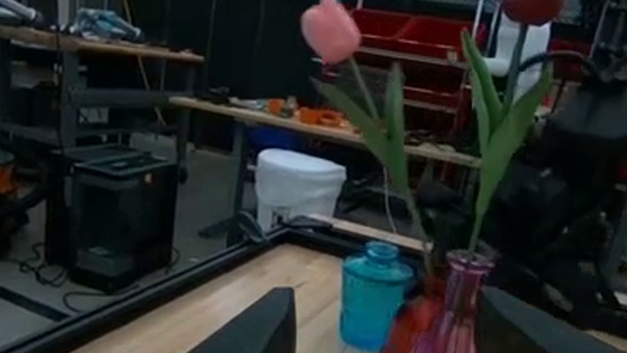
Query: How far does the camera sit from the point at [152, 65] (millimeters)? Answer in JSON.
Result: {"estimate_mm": 3919}
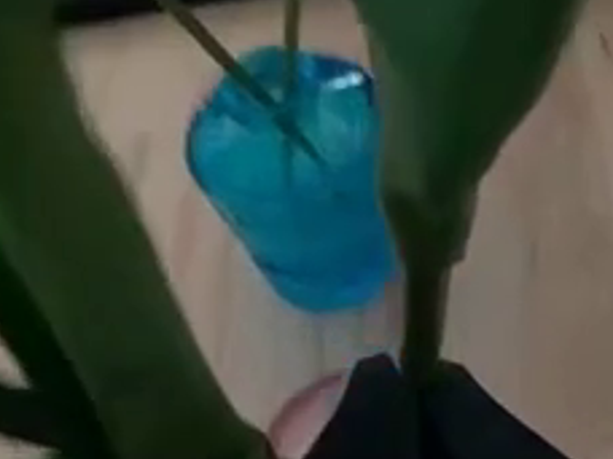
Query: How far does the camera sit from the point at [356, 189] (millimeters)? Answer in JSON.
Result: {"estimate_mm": 293}
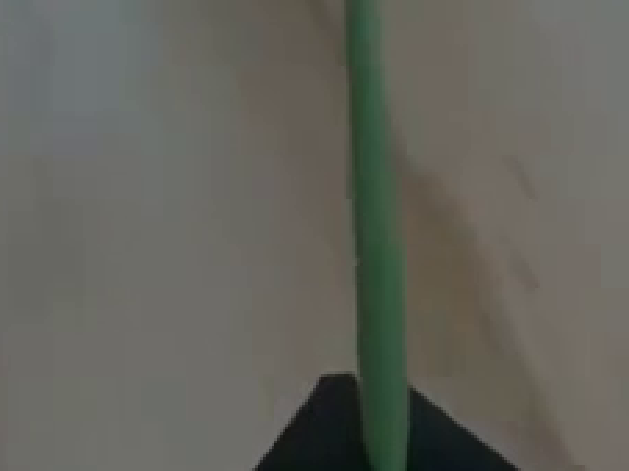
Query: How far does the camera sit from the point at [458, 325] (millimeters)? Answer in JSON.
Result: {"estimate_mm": 174}
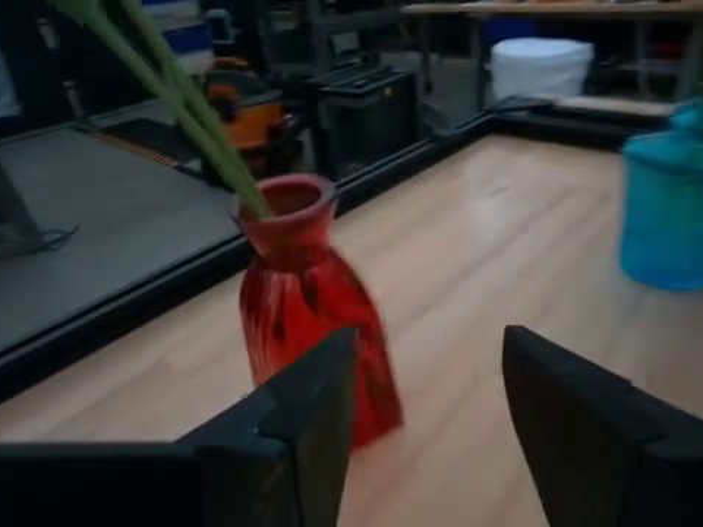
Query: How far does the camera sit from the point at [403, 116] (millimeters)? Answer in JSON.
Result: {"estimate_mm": 2322}
